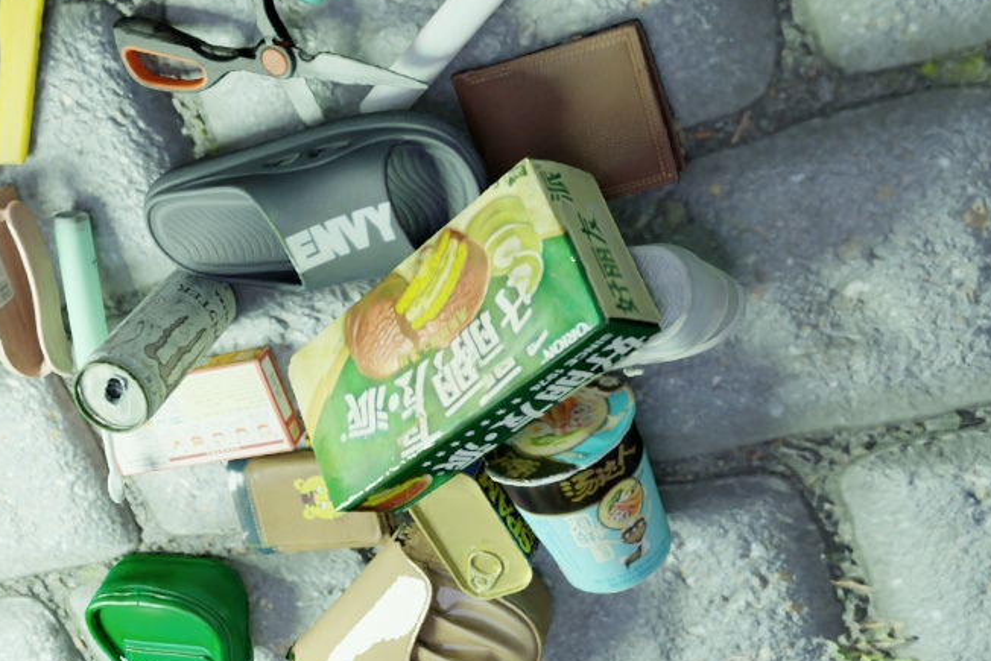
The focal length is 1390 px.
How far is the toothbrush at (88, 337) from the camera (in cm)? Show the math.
Opposite edges: (68, 211), (118, 502)
True span parallel to the image plane: about 21.9 cm
Apparent span = sqrt((118 - 68)^2 + (502 - 211)^2) = 295 px
Distance from the camera = focal length * true span / apparent span = 1390 * 21.9 / 295 = 103.2 cm
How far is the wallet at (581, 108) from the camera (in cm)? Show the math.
Opposite edges: (477, 151), (666, 96)
True span parallel to the image plane: about 12.0 cm
Apparent span = sqrt((666 - 477)^2 + (151 - 96)^2) = 197 px
Distance from the camera = focal length * true span / apparent span = 1390 * 12.0 / 197 = 84.7 cm
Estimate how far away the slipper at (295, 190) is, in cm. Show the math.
Opposite edges: (166, 256), (481, 161)
True span parallel to the image plane: about 21.1 cm
Apparent span = sqrt((481 - 166)^2 + (256 - 161)^2) = 329 px
Distance from the camera = focal length * true span / apparent span = 1390 * 21.1 / 329 = 89.1 cm
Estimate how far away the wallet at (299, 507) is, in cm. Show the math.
Opposite edges: (241, 527), (391, 520)
True span parallel to the image plane: about 11.4 cm
Apparent span = sqrt((391 - 241)^2 + (527 - 520)^2) = 150 px
Distance from the camera = focal length * true span / apparent span = 1390 * 11.4 / 150 = 105.6 cm
